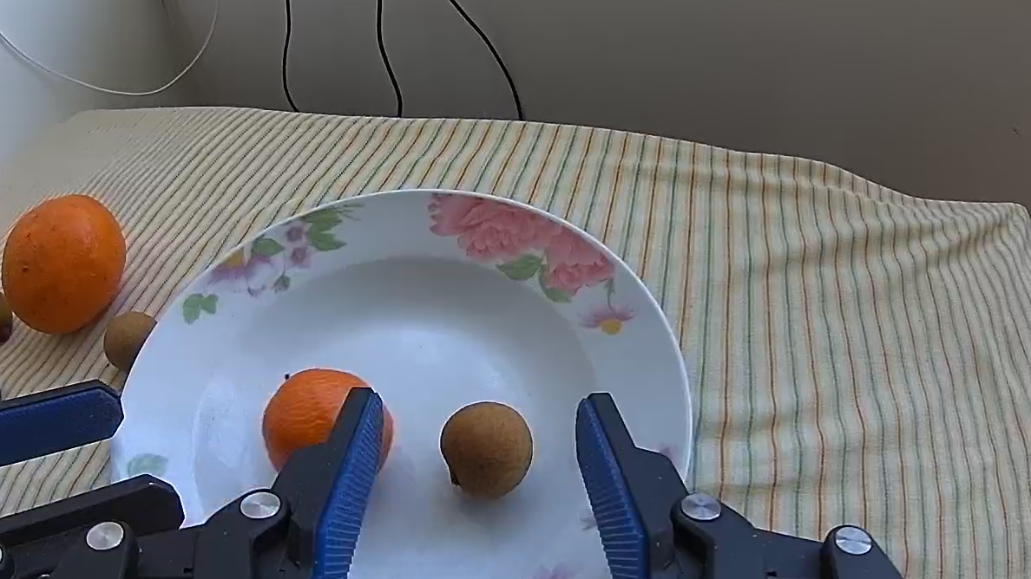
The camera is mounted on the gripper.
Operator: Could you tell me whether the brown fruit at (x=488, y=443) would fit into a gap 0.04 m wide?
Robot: Yes.
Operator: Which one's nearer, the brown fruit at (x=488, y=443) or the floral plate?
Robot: brown fruit
